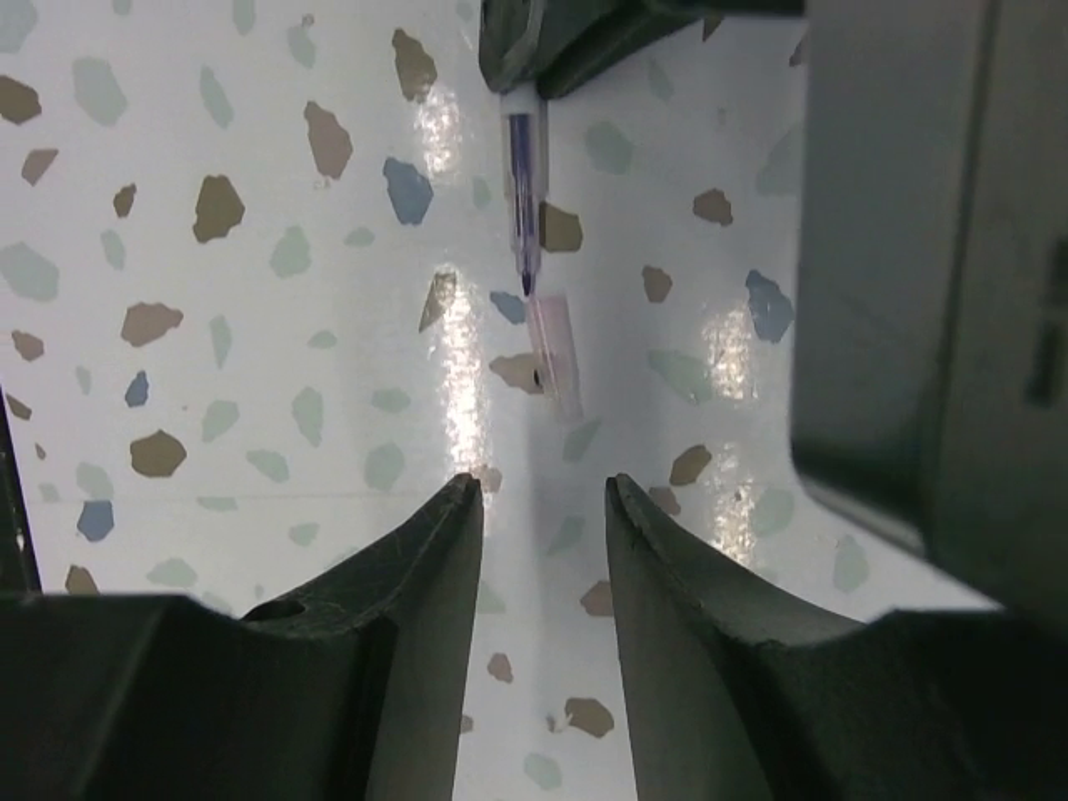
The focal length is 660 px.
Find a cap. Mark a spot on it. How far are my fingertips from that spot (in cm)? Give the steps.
Where the fingertips would meet: at (541, 489), depth ≈ 14.9 cm
Cap: at (554, 349), depth ≈ 18.4 cm
Ahead = object depth − fingertip depth = 18.4 − 14.9 = 3.5 cm
Right of the fingertips ≈ 0.4 cm
Down from the fingertips ≈ -3.5 cm
Total distance = √(ahead² + right² + down²) = √(3.5² + 0.4² + (-3.5)²) = 5.0 cm
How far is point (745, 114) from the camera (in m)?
0.168
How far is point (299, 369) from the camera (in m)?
0.193
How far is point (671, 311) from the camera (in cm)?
17.8
